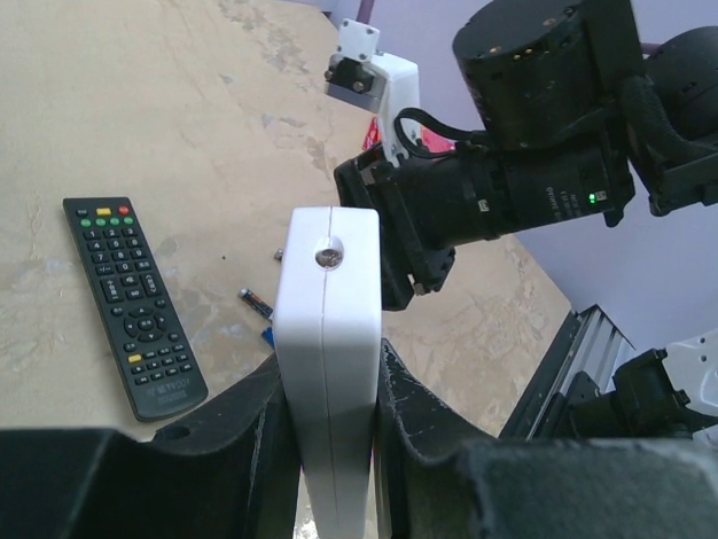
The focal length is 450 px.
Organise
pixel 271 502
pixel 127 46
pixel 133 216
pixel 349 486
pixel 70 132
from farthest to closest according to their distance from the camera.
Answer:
1. pixel 127 46
2. pixel 70 132
3. pixel 133 216
4. pixel 349 486
5. pixel 271 502

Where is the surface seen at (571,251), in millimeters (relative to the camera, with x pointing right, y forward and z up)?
(360, 749, 30)

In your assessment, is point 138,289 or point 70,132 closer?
point 138,289

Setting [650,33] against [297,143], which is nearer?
[297,143]

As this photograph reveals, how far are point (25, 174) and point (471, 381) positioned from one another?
0.45 meters

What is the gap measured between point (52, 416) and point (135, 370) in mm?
52

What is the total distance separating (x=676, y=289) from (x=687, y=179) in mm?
592

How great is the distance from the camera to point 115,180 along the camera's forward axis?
38.3 centimetres

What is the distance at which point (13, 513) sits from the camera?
0.097ft

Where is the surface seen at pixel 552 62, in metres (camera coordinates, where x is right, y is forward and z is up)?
(0.080, 0.183, 0.086)

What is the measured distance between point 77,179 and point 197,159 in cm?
11.4

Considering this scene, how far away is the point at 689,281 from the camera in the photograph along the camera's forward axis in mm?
664

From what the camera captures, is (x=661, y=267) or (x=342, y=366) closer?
(x=342, y=366)

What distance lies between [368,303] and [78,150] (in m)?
0.40

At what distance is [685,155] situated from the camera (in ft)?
0.64

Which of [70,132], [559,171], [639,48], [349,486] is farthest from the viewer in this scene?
[70,132]

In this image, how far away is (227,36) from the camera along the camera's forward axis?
1.975 feet

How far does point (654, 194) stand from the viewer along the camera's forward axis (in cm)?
21.5

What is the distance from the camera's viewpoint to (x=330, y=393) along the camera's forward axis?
0.296ft

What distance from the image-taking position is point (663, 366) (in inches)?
17.33

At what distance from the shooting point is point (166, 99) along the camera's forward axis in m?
0.47

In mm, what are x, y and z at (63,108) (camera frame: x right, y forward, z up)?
(-261, 395, 142)

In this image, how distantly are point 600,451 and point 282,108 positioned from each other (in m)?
0.60
